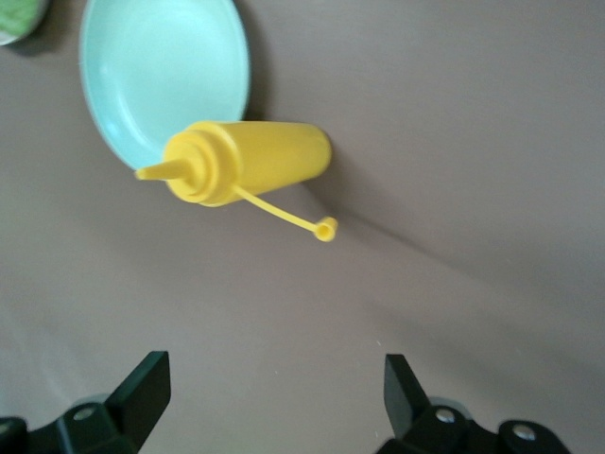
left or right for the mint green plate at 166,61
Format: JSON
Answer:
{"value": "left"}
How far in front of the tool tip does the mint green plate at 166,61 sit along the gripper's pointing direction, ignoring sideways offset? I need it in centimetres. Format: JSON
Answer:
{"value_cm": 21}
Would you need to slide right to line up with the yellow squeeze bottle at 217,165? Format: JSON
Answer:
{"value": false}
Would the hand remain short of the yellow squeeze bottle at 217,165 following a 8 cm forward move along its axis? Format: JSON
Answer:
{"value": false}
